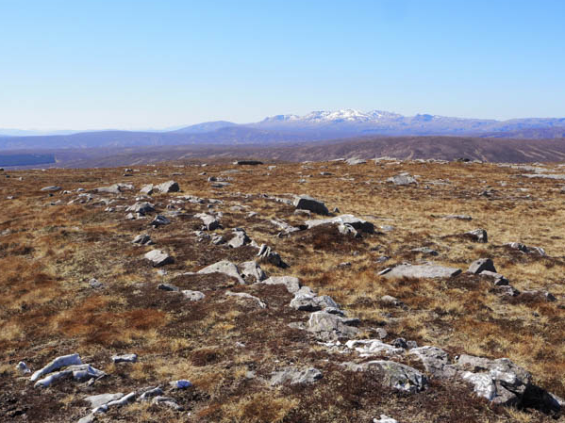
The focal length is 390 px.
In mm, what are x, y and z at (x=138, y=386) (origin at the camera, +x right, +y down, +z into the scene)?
(-4584, 5587, 12184)

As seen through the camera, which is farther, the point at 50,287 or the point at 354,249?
the point at 354,249

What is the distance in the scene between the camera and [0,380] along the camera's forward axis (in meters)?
13.2

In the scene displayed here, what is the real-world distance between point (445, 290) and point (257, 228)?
17096 millimetres

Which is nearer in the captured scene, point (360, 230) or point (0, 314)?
point (0, 314)

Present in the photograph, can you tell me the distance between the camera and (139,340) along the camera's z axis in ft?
52.1

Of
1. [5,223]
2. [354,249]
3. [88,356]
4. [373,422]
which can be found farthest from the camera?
[5,223]

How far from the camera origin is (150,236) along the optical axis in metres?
31.1

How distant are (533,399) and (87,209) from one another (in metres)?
41.8

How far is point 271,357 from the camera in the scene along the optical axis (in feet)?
45.0

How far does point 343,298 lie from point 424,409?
9725 millimetres

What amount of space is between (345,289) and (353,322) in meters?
4.90

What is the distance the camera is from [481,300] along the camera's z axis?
1937 cm

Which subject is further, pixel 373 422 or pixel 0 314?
pixel 0 314

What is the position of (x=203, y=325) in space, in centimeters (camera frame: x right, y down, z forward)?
(-347, 502, 1693)

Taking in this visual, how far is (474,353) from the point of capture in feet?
46.1

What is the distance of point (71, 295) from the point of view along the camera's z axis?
21.7m

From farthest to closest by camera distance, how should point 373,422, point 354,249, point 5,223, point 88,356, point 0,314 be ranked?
point 5,223
point 354,249
point 0,314
point 88,356
point 373,422

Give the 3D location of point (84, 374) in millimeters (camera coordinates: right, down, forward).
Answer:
(-6571, 5430, 12751)

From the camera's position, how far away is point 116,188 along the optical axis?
52505 mm

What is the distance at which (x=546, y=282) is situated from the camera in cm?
2247

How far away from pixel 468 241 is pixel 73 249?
3052cm

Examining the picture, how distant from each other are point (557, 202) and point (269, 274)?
42.4 metres
